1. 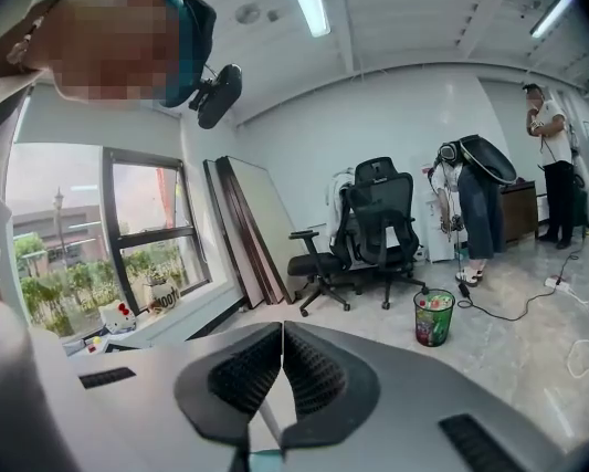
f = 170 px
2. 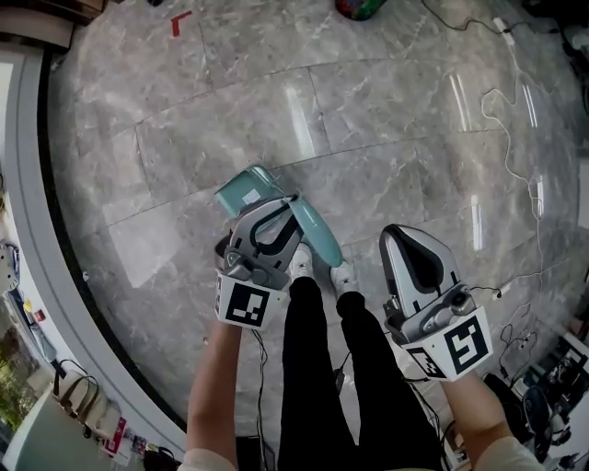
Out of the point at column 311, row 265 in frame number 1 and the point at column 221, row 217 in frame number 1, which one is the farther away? The point at column 221, row 217 in frame number 1
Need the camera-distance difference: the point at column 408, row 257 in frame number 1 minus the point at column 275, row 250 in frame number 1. -0.70m
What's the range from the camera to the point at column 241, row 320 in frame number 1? 1.59m
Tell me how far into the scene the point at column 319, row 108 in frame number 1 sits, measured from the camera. 2.28m
